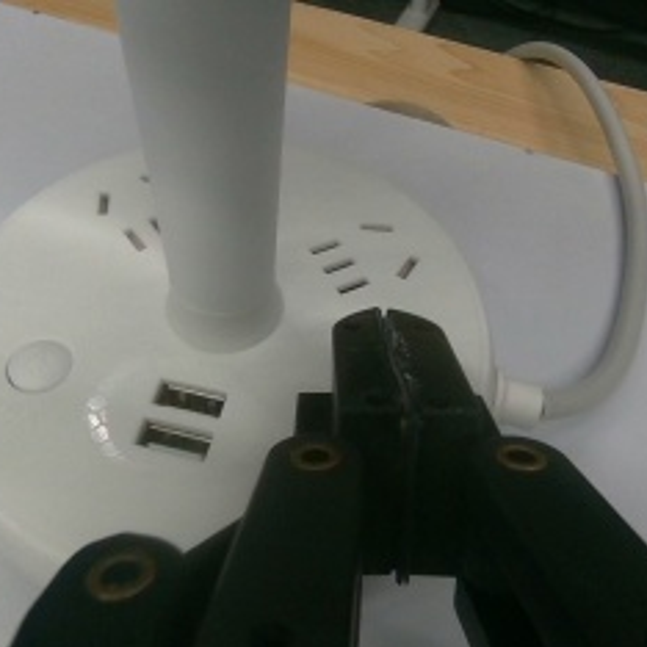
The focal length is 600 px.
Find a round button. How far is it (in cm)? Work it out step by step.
Position in the image: (40, 366)
Edges: (6, 366), (70, 366)
Span in the image = 70 - 6 = 64 px
Actual span ~ 1.2 cm
Distance from the camera = focal length * actual span / span in the image = 600 * 1.2 / 64 = 11.2 cm
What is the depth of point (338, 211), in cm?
15.2
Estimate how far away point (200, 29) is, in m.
0.072
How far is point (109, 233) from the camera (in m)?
0.139
